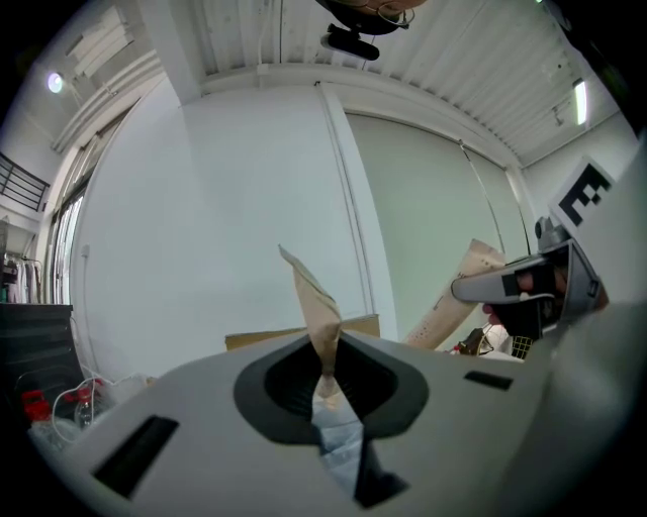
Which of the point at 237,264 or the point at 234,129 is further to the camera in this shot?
the point at 234,129

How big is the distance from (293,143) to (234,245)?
61.3cm

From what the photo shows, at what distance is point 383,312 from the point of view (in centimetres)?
61.7

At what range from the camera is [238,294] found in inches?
21.20

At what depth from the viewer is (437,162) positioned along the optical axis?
107.2 centimetres

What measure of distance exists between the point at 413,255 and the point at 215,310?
1037mm

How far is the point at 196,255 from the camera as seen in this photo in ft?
1.735

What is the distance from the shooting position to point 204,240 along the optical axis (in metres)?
0.544

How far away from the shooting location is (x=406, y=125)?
1105 millimetres

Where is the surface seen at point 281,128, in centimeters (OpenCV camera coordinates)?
(-24.8, -74.8, 70.2)

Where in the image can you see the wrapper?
[316, 304]

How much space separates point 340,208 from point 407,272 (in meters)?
0.522

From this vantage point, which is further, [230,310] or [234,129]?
[234,129]

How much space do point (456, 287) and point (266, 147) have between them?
923 mm

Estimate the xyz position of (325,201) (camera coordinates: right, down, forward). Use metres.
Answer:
(0.002, -0.259, 0.666)

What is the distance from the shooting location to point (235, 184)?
60.4cm

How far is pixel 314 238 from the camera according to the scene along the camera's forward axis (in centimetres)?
62.8

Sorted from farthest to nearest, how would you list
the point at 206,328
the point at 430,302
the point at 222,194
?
the point at 430,302, the point at 222,194, the point at 206,328
